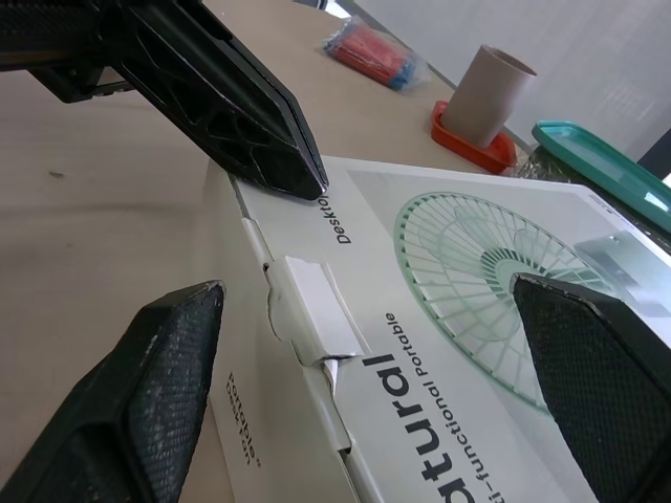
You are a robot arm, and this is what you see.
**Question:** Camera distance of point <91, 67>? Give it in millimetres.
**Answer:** approx. 129 millimetres

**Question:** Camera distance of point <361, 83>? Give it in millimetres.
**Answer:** approx. 527 millimetres

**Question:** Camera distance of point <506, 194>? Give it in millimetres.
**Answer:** approx. 225 millimetres

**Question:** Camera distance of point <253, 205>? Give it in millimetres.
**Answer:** approx. 141 millimetres

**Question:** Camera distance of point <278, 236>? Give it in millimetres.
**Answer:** approx. 135 millimetres

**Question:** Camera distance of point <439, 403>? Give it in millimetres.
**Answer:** approx. 109 millimetres

